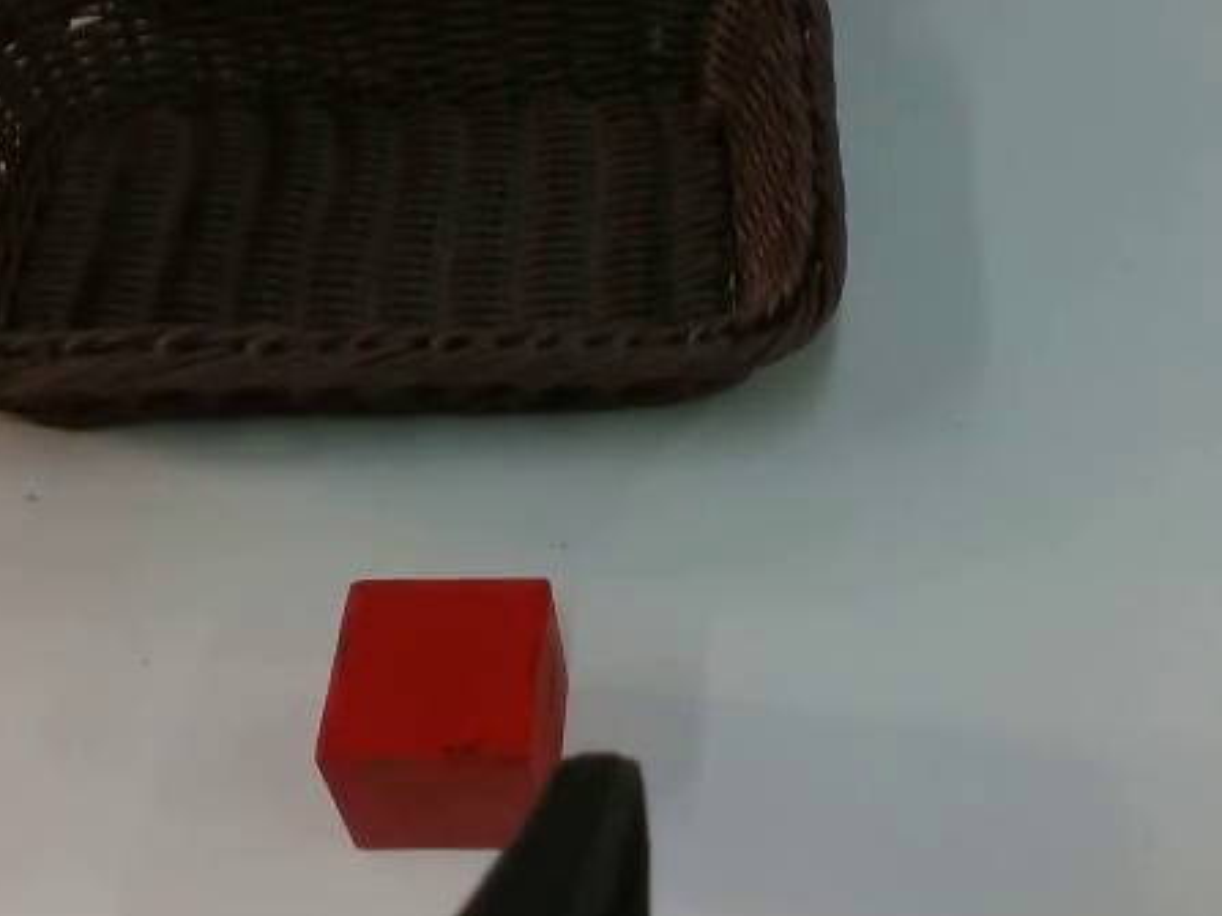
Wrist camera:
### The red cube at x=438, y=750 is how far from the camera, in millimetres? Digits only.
377

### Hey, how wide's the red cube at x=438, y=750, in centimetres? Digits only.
5.9

